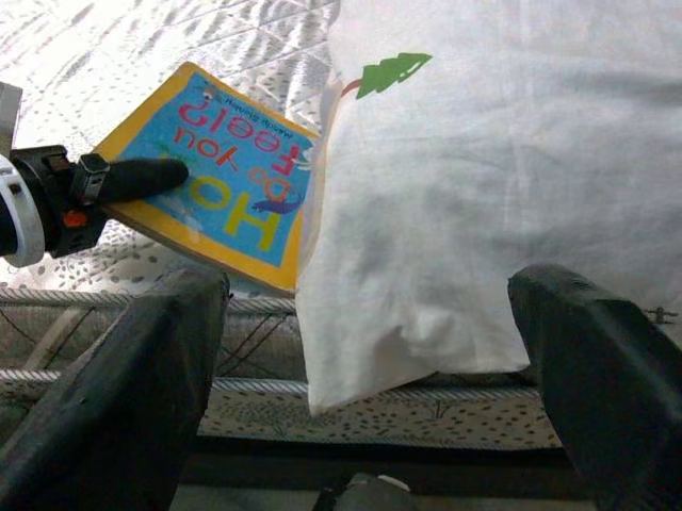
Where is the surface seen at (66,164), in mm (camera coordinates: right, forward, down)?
(-155, 244, -49)

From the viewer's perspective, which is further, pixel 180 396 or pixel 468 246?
pixel 468 246

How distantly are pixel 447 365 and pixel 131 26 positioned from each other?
0.659 metres

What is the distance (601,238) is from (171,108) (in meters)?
0.318

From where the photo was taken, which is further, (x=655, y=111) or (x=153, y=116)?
(x=153, y=116)

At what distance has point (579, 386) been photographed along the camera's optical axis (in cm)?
7.5

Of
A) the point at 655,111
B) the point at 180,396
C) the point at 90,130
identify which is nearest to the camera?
the point at 180,396

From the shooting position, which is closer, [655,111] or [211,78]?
[655,111]

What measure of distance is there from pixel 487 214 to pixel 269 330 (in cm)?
16.5

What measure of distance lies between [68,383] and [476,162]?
0.199m

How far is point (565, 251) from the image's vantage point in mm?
216

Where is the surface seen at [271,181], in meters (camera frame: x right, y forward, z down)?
(-0.059, 0.362, -0.059)

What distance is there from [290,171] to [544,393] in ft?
1.045

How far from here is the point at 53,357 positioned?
327 millimetres

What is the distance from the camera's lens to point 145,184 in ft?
0.930

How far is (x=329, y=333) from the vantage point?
261mm

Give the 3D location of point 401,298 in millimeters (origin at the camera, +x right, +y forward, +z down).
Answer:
(33, 245, 26)

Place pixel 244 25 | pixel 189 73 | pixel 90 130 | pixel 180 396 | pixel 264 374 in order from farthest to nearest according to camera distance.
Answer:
pixel 244 25 → pixel 90 130 → pixel 189 73 → pixel 264 374 → pixel 180 396

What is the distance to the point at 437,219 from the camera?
0.226 metres

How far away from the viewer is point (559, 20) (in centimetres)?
22.3

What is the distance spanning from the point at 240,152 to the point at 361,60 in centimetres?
13.5

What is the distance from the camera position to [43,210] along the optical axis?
0.760 ft

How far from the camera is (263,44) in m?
0.579
